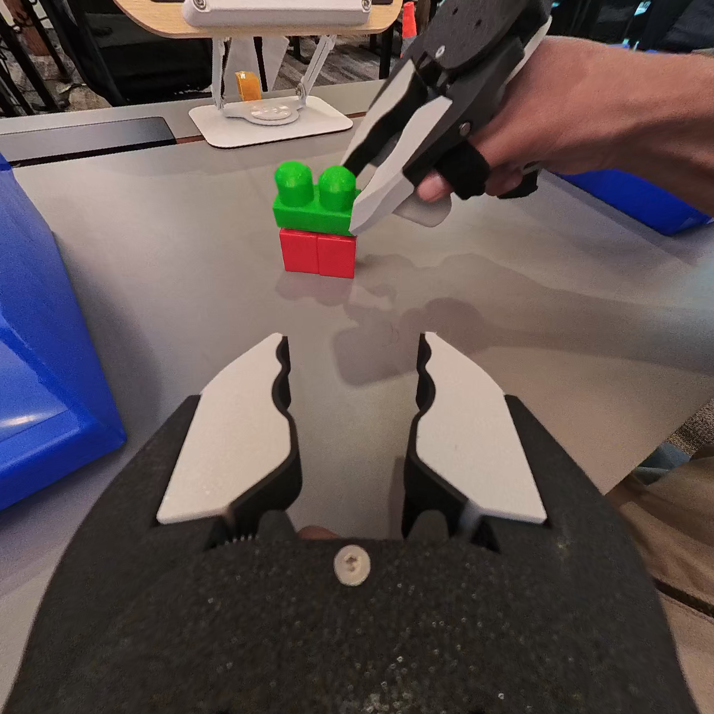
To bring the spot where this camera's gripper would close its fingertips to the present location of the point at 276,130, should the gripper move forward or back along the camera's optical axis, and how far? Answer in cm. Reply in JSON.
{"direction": "forward", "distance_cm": 30.4}

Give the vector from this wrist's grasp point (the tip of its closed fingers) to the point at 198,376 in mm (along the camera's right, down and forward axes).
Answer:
(-108, 23, 62)

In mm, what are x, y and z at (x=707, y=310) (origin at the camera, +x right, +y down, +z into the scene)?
(314, -42, 269)

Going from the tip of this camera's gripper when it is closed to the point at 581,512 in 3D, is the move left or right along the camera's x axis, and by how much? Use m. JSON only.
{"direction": "right", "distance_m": 0.046}

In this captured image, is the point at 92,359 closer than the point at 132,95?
Yes

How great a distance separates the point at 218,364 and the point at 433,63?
23.3 cm

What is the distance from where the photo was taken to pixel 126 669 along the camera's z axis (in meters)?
0.039

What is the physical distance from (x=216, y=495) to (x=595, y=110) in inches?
9.92

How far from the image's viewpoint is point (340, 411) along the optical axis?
19.6cm

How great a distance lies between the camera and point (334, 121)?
47.9 cm

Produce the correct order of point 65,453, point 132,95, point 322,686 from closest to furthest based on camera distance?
point 322,686
point 65,453
point 132,95

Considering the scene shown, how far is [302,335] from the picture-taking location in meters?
0.231

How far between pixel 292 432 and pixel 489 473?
48 millimetres

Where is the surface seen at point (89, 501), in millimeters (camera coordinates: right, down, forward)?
(-142, 77, 159)

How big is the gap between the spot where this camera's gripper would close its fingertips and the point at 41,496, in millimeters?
187

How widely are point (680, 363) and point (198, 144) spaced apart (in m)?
0.588

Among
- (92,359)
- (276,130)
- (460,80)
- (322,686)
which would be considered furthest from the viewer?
(276,130)

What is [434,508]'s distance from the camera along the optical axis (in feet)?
0.231

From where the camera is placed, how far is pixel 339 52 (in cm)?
375.0

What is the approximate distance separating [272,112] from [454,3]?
394 mm

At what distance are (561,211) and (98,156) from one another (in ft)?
1.901

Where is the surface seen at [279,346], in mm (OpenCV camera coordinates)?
(-29, -4, 114)

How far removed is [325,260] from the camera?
0.844 feet

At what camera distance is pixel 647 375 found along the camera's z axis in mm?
224

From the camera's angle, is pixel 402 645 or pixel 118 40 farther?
pixel 118 40

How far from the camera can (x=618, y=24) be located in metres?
2.435

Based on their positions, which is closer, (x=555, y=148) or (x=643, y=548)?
(x=555, y=148)
